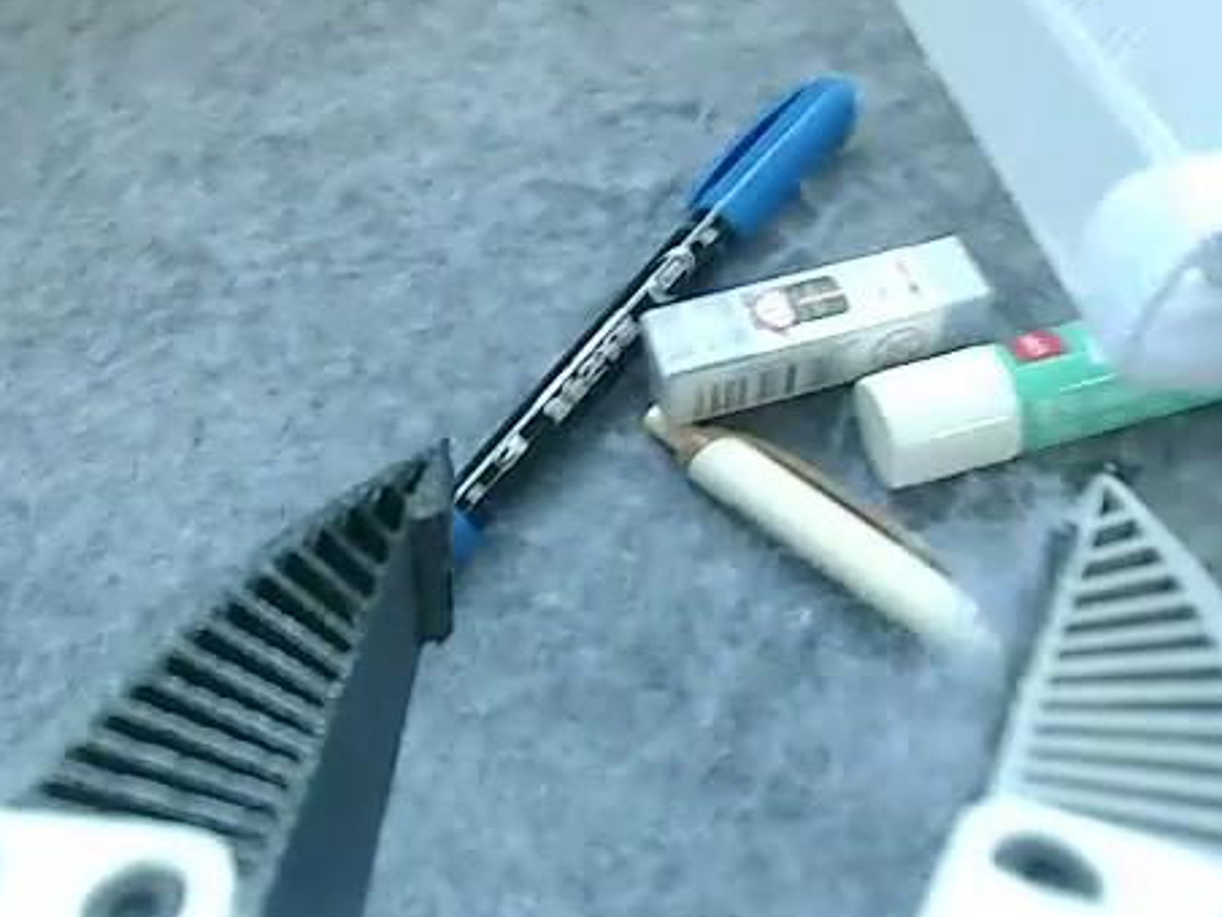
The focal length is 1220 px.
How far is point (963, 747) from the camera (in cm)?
19.5
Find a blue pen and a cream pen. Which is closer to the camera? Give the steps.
Blue pen: at (801, 131), depth ≈ 24.3 cm
Cream pen: at (771, 488), depth ≈ 21.4 cm
Depths: 21.4 < 24.3
Closer: cream pen
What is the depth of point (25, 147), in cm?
27.8
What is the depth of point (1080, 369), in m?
0.21
